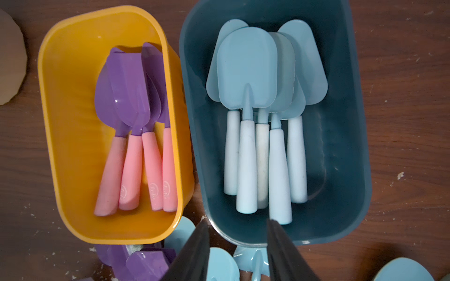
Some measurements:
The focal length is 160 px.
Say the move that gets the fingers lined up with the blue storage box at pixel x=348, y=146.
133 millimetres right / 5 millimetres up.

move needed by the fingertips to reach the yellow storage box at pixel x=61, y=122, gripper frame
223 millimetres left / 15 millimetres up / 133 millimetres forward.

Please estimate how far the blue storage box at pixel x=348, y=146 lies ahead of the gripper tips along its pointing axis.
93 millimetres.

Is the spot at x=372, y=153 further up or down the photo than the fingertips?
Up.

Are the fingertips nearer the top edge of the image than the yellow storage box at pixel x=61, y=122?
No.

